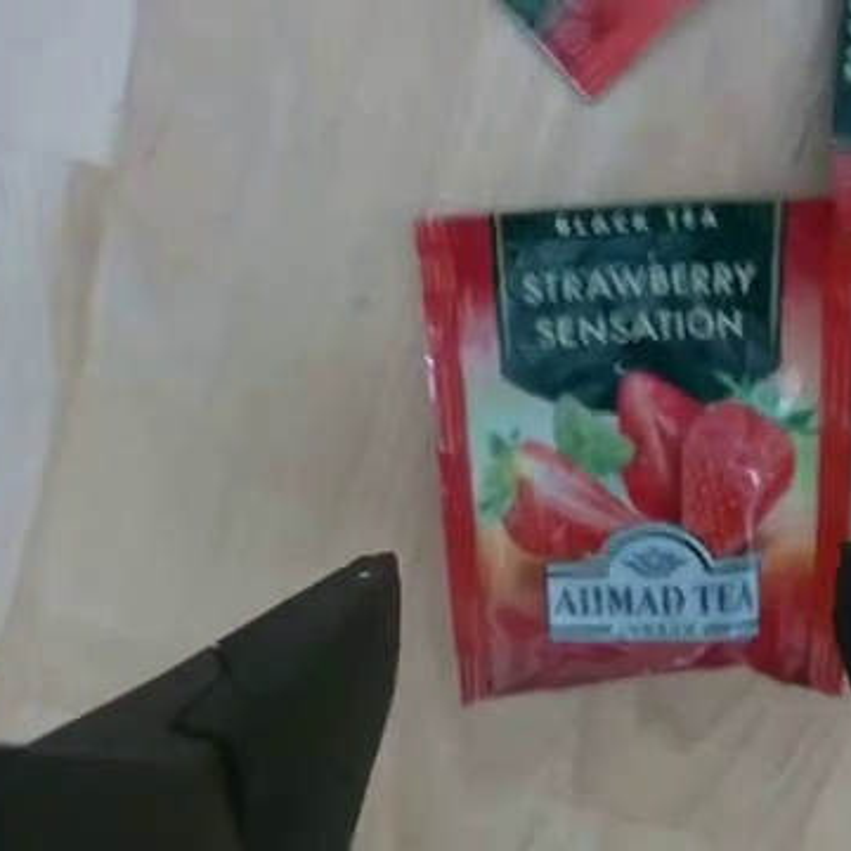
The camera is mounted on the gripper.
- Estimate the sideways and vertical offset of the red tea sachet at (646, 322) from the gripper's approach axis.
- right 5 millimetres and up 32 millimetres
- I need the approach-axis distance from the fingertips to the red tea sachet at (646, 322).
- 15 millimetres
